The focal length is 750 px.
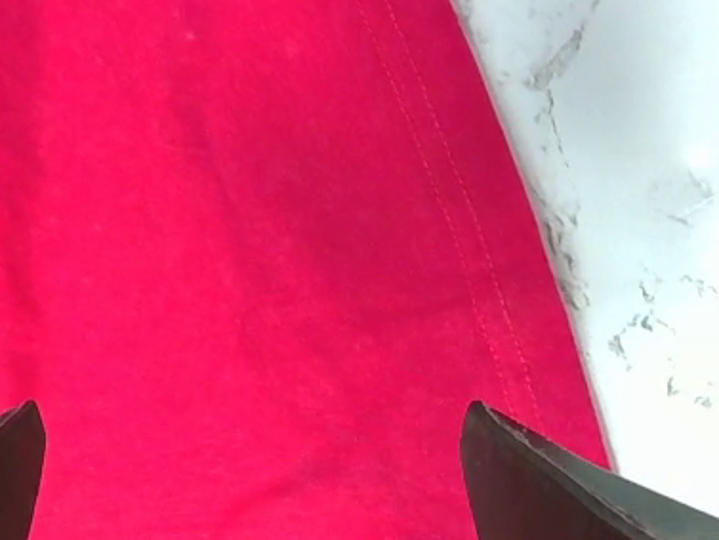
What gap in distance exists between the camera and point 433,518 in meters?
0.21

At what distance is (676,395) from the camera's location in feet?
0.62

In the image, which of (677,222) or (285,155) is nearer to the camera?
(677,222)

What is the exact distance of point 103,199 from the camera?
0.728ft

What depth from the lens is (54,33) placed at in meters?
0.22

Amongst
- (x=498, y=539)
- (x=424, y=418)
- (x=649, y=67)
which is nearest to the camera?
(x=498, y=539)

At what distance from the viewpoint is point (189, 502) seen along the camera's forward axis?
228 millimetres

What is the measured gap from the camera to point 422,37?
18.7 cm

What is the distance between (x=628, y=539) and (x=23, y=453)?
0.332 ft

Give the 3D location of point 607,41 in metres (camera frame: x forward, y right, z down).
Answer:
(0.180, 0.055, -0.051)

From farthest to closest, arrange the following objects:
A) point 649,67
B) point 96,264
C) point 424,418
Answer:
point 96,264 > point 424,418 > point 649,67

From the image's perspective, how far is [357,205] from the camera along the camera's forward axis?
0.20 meters

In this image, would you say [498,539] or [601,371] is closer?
[498,539]

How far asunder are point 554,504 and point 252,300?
123 mm

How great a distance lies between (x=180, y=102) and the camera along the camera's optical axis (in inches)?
8.23

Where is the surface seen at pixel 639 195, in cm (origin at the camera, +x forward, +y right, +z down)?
(18.4, 6.4, -1.7)

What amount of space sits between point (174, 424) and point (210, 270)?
0.167 ft

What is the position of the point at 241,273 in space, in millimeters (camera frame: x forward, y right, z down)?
(213, -34, 1)

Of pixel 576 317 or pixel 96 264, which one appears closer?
pixel 576 317

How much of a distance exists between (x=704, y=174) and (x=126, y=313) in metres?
0.16

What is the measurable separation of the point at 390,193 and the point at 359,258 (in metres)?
0.02

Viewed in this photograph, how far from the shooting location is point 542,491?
0.11 meters
